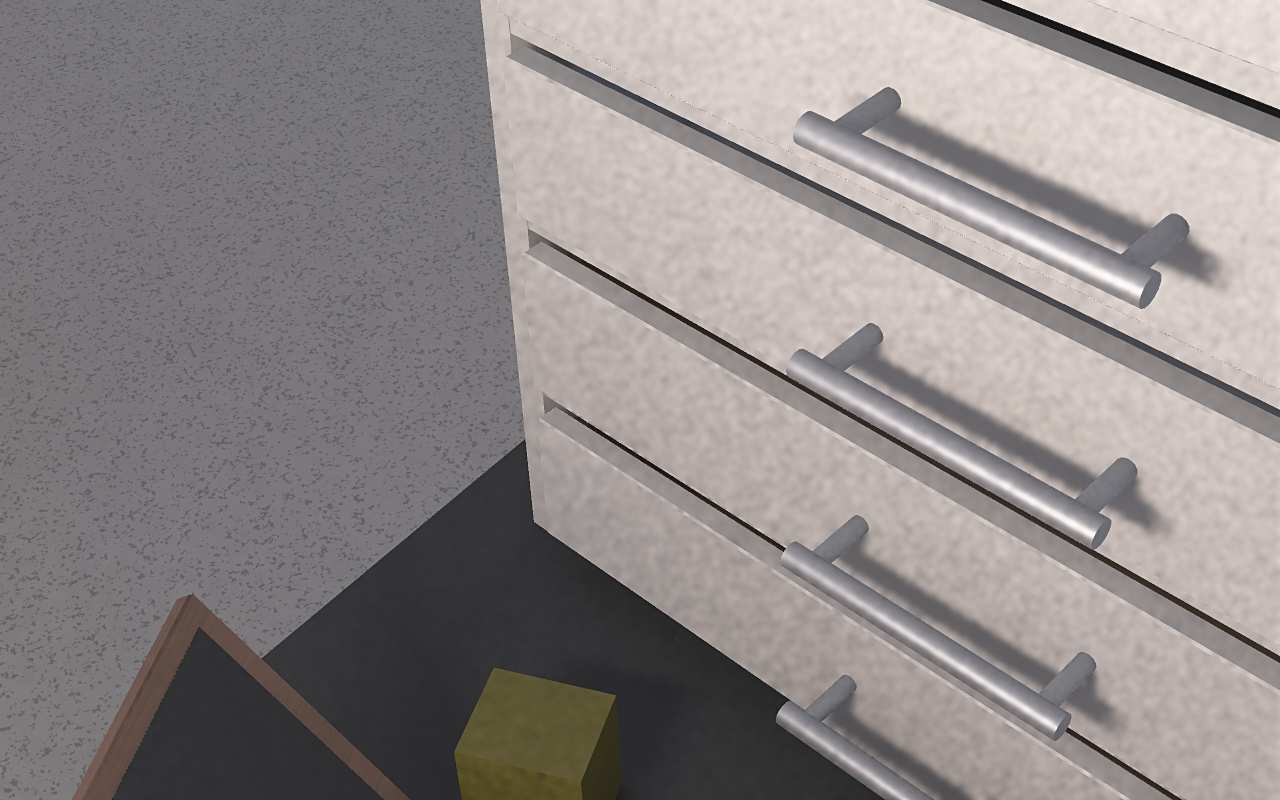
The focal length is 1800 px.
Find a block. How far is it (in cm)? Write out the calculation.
Pixel: (539, 742)
Edge pixels: (462, 734), (618, 734)
Apparent span = 618 - 462 = 156 px
True span ≈ 6.5 cm
Distance from the camera = focal length × true span / apparent span = 1800 × 6.5 / 156 = 75.0 cm
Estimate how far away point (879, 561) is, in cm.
69.0
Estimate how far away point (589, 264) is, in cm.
78.1
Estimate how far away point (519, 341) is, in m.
0.820
